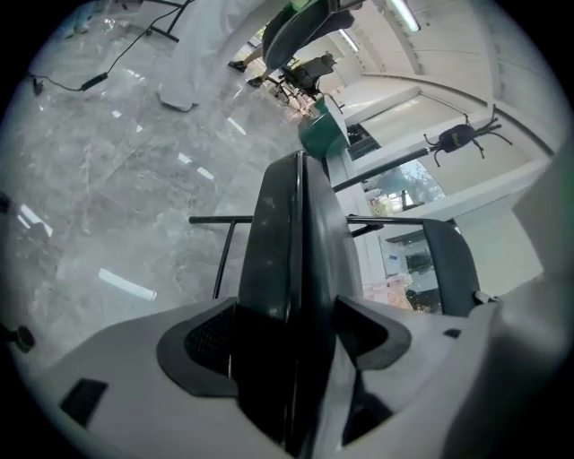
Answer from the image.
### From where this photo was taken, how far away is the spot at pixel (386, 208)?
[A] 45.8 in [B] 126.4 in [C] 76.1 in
A

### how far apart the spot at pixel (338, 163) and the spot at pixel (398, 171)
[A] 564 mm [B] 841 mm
B

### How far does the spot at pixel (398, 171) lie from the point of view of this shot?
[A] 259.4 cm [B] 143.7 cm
B

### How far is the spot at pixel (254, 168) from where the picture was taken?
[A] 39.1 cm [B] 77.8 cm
B

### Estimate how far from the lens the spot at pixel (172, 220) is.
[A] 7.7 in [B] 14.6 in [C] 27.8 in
B

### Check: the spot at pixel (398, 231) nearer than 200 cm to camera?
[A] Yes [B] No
A

